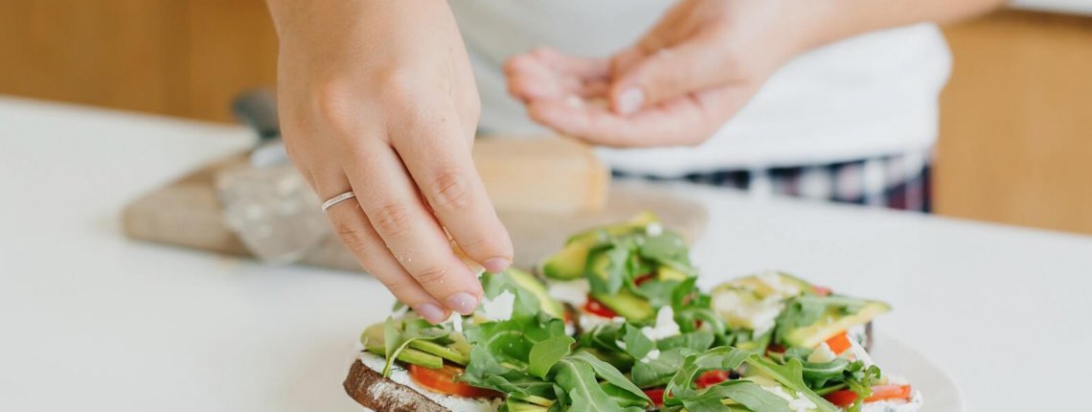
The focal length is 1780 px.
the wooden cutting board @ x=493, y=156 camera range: 130 centimeters
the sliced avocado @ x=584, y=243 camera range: 99 centimeters
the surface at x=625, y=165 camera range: 139 centimeters
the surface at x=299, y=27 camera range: 87 centimeters
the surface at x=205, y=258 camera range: 118 centimeters
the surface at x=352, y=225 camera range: 85 centimeters
